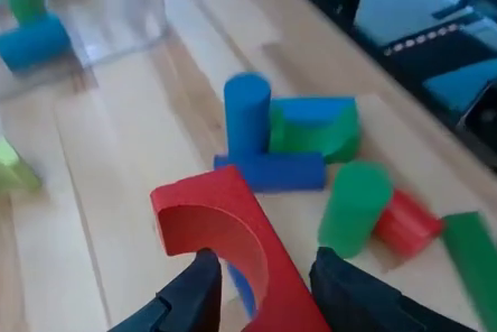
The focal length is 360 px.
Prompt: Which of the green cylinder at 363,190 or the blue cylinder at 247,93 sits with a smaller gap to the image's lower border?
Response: The green cylinder.

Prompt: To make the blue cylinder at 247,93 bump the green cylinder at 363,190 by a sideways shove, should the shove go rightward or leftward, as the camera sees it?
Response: Rightward.

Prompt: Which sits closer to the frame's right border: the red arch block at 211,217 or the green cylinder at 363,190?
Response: The green cylinder.

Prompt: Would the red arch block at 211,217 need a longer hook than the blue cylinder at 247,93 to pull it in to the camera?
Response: No.

